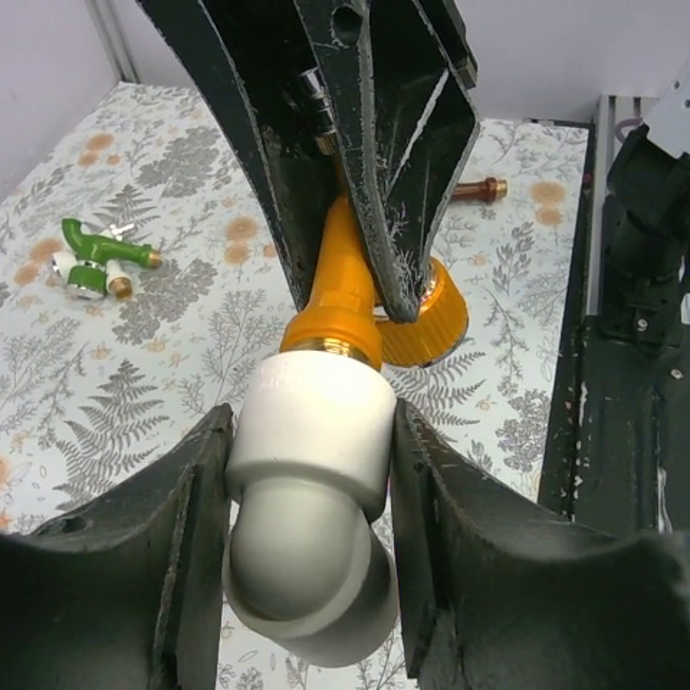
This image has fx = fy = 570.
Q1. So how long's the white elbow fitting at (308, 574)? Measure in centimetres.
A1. It measures roughly 6.9 centimetres.

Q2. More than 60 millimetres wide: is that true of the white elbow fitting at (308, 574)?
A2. No.

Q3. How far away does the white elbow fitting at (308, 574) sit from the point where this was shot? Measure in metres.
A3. Estimated at 0.106 metres.

